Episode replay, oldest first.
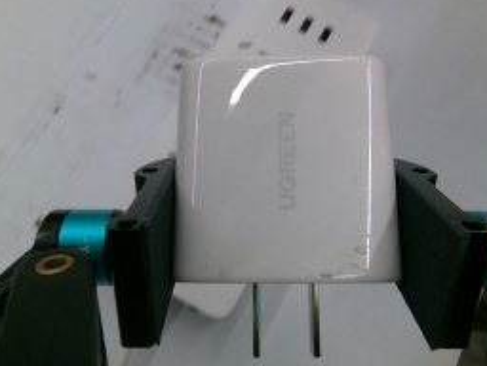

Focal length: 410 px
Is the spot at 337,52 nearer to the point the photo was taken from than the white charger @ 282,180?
nope
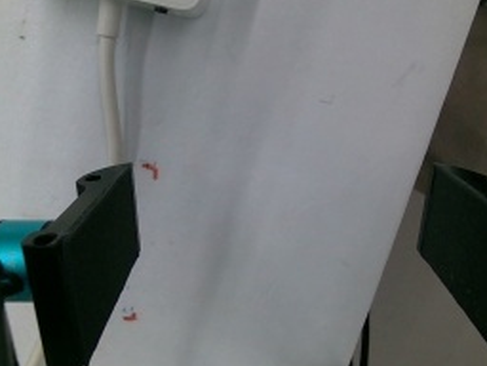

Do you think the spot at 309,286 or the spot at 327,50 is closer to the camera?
the spot at 327,50
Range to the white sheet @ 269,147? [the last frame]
approx. 22.5 cm
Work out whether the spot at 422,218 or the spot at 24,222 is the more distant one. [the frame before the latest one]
the spot at 24,222
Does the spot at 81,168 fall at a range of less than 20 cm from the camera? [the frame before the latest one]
nope
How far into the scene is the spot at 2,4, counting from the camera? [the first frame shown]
approx. 29.0 cm
